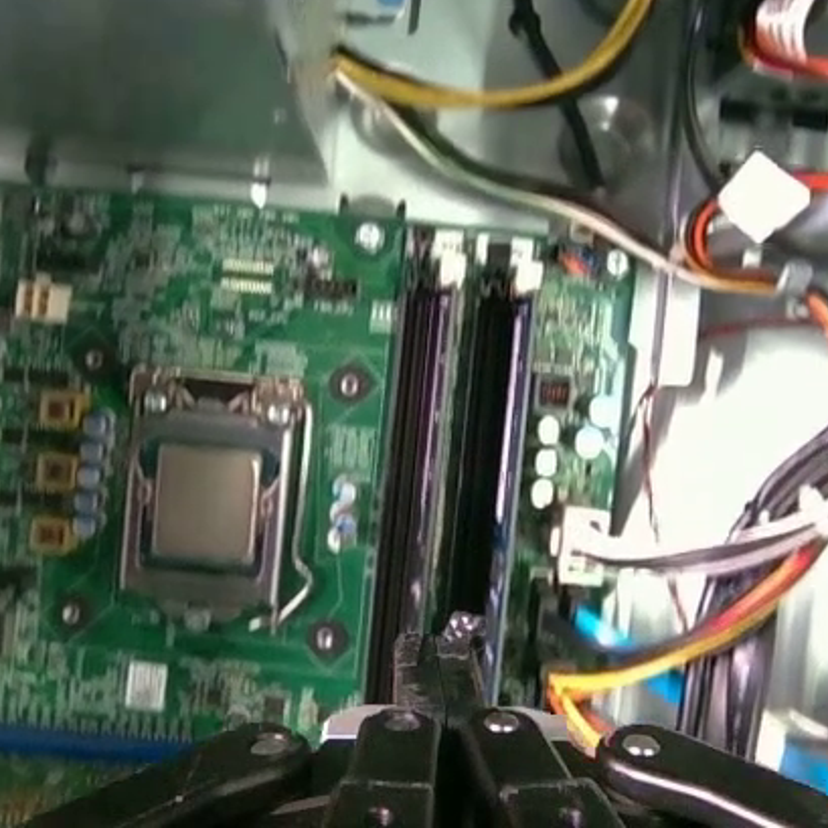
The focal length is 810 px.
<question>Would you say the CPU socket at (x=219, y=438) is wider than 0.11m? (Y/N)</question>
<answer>N</answer>
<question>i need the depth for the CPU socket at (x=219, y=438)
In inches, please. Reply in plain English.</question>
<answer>Seen from the camera, the CPU socket at (x=219, y=438) lies at a depth of 9.1in.</answer>
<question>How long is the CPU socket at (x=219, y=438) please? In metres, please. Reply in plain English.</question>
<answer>Taking its longest dimension, the CPU socket at (x=219, y=438) measures about 0.069m.</answer>
